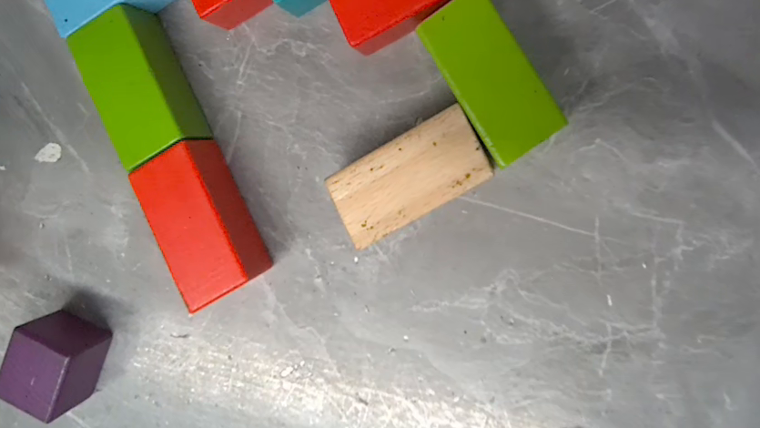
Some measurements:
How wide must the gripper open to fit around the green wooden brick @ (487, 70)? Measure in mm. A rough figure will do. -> ~29 millimetres
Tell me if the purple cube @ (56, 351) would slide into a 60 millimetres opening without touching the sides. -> Yes
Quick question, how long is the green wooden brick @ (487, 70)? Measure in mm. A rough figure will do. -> ~59 millimetres
